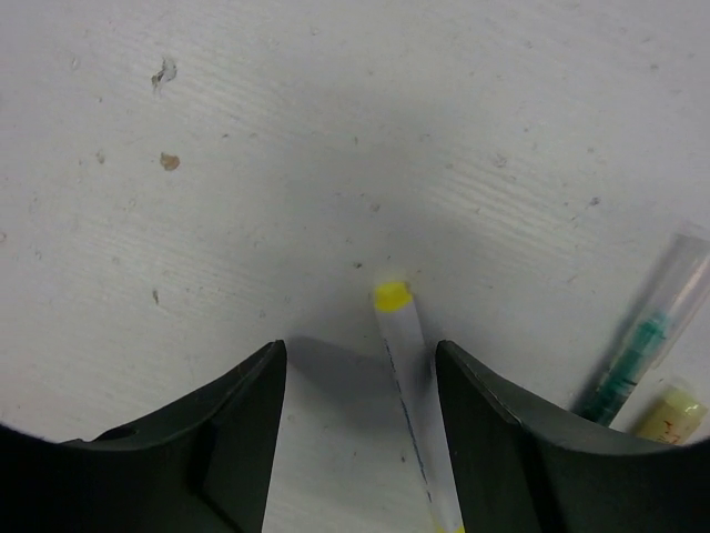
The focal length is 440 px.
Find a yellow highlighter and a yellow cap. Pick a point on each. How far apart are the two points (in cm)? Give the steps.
Yellow highlighter: pixel (413, 363), depth ≈ 15.2 cm
Yellow cap: pixel (393, 294), depth ≈ 14.8 cm
Difference in the image plane ≈ 2.5 cm
Depth difference = 15.2 - 14.8 = 0.4 cm
Distance = sqrt(difference in the image plane^2 + depth difference^2) = sqrt(2.5^2 + 0.4^2) = 2.5 cm
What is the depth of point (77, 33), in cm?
13.6
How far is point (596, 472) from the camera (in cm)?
4.6
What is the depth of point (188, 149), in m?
0.142
